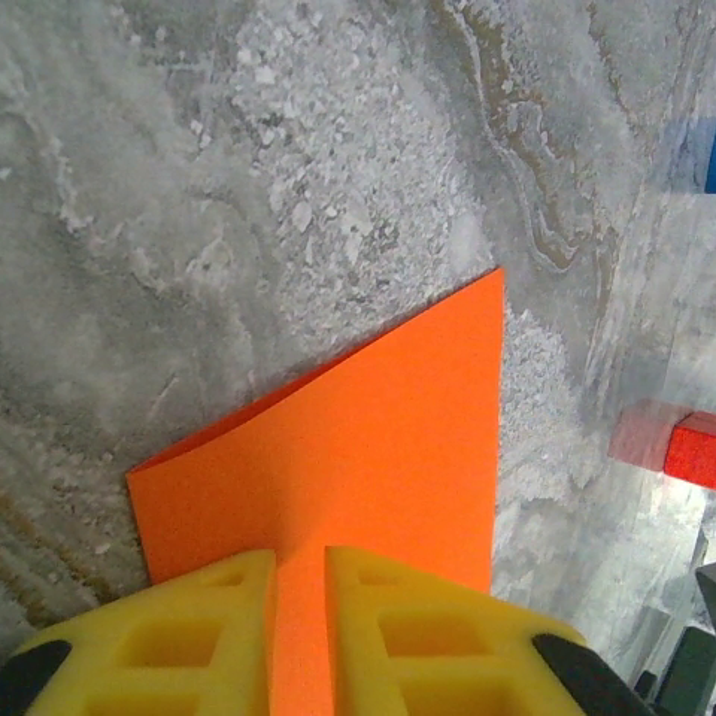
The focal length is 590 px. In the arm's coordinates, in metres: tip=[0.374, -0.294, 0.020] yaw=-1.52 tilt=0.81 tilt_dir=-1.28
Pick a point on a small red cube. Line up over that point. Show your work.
Small red cube: pixel (709, 451)
Going straight down, the gripper lands at: (280, 569)
Error right in the picture ≈ 0.310 m
Error up in the picture ≈ -0.077 m, after correcting for the viewing angle (in raw pixels, the point is above the landing spot)
Picture right, in the arm's axes = (cos(yaw), sin(yaw)) = (cos(-1.52), sin(-1.52)) = (0.051, -0.999)
Picture up, in the arm's axes = (-sin(yaw), cos(yaw)) = (0.999, 0.051)
Move = error right × picture right + error up × picture up = 0.310 × (0.051, -0.999) + (-0.077) × (0.999, 0.051) = (-0.061, -0.314) m
Goal = tip + move = (0.374, -0.294) + (-0.061, -0.314) = (0.313, -0.608) m
Length of the move = √((-0.061)² + (-0.314)²) = 0.320 m
Lined up before moving (within 0.02 m)? 0.320 ≥ 0.02, so no
